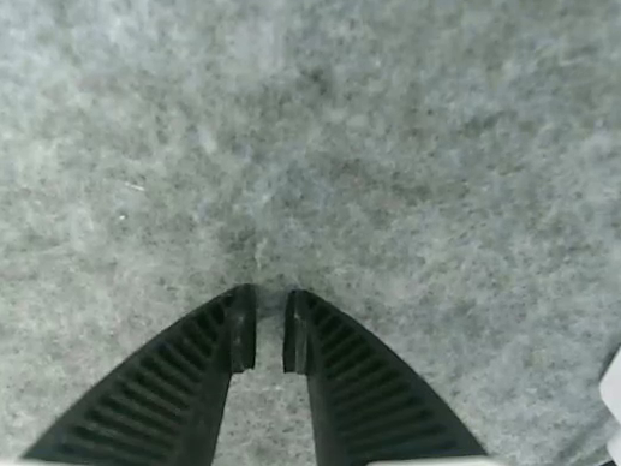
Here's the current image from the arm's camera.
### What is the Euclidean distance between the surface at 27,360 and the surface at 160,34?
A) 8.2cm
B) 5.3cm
A)

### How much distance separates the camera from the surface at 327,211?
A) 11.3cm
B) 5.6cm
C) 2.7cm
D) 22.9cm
A)

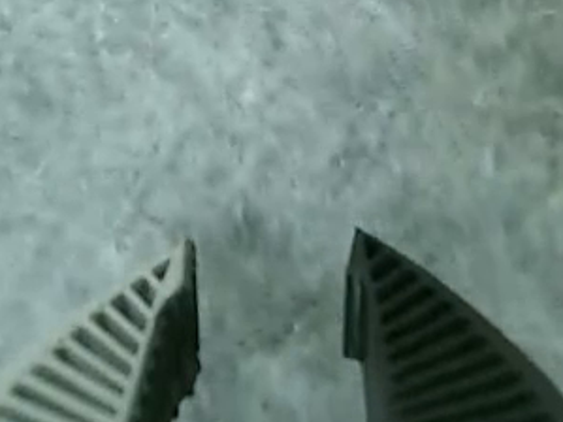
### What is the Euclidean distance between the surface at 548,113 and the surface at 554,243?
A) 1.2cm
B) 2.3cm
B)

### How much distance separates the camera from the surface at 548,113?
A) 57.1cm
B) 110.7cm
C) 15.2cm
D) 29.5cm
C)

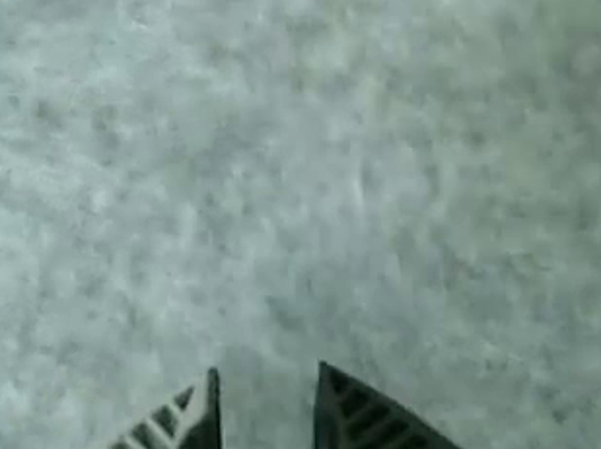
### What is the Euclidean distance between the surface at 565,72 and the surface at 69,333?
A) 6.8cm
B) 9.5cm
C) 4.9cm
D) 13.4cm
B)

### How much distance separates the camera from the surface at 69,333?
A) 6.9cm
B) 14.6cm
B)

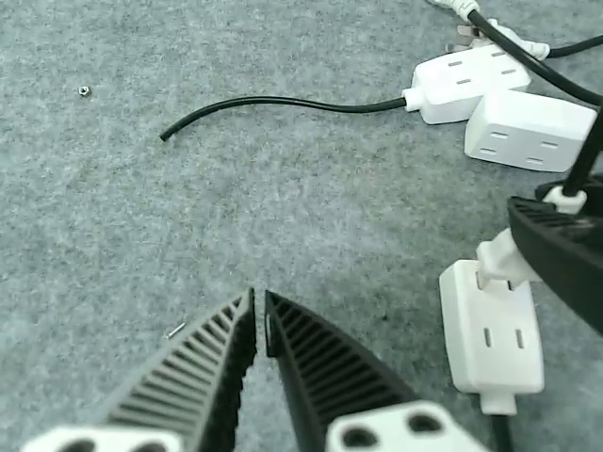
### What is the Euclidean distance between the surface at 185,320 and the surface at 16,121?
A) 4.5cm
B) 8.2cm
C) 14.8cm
C)

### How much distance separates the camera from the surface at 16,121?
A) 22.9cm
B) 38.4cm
A)

